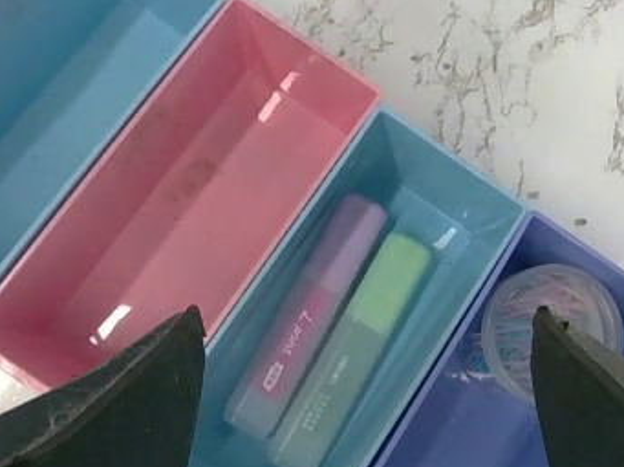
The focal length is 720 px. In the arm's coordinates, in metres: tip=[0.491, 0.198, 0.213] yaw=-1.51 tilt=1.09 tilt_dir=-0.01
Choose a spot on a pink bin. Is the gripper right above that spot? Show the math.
Pink bin: at (182, 211)
Where the gripper would land: (312, 365)
Error right in the image ≈ -0.062 m
Error up in the image ≈ 0.072 m
Image right, in the arm's axes = (cos(yaw), sin(yaw)) = (cos(-1.51), sin(-1.51)) = (0.061, -0.998)
Image up, in the arm's axes = (-sin(yaw), cos(yaw)) = (0.998, 0.061)
Move = error right × image right + error up × image up = -0.062 × (0.061, -0.998) + 0.072 × (0.998, 0.061) = (0.068, 0.066) m
Target = tip + move = (0.491, 0.198) + (0.068, 0.066) = (0.559, 0.264) m
Distance to move = √(0.068² + 0.066²) = 0.095 m
Lined up (within 0.02 m)? 0.095 ≥ 0.02, so no
